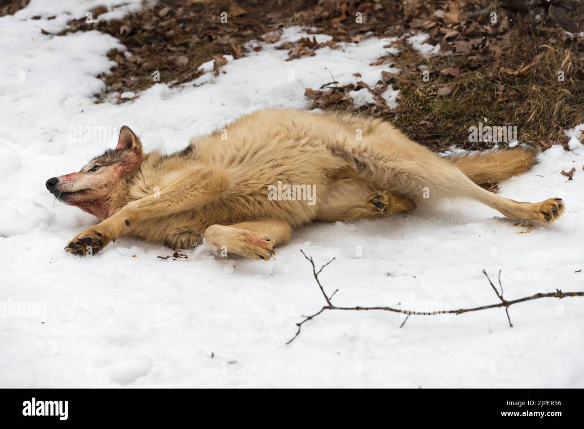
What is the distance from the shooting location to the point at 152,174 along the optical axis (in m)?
4.80

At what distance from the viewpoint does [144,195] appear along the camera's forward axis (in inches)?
186

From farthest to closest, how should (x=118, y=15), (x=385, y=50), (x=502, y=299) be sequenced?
(x=118, y=15), (x=385, y=50), (x=502, y=299)

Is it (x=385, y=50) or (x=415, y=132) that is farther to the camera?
(x=385, y=50)

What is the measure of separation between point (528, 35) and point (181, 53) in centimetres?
566

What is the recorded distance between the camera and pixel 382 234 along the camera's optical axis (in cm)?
488

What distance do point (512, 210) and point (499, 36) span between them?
381 centimetres

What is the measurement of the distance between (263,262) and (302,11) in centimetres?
668

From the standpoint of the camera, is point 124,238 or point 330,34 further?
point 330,34

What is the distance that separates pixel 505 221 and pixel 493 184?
2.79ft

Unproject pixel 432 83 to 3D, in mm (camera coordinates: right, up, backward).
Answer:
(2014, 1870, -6941)

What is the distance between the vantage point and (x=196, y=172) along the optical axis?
451cm

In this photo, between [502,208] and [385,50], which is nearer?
[502,208]

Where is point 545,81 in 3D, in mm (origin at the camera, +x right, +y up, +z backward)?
(3319, 1740, -6352)

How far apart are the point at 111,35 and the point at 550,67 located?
7.44 metres

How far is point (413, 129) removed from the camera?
6.51m

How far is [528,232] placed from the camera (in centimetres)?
446

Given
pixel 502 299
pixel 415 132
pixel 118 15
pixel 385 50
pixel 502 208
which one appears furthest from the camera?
pixel 118 15

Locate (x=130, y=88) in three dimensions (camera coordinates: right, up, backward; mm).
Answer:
(-2648, 2076, -7980)

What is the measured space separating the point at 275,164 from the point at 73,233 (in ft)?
6.84

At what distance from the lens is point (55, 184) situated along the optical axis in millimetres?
4695

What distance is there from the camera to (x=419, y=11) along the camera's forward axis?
868cm

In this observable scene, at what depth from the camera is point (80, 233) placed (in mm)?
4312
